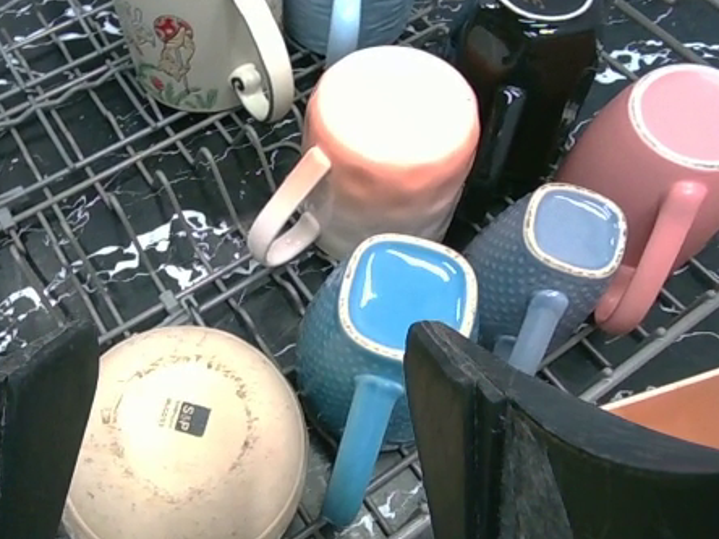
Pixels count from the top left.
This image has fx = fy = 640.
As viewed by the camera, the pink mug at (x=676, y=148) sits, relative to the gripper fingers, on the right.
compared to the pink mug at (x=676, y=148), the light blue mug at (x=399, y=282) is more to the left in this shot.
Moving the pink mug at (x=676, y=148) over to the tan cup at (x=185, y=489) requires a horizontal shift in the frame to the left.
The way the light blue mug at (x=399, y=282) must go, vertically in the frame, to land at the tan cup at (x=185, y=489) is down.
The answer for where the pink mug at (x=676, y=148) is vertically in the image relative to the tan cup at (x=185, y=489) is up.
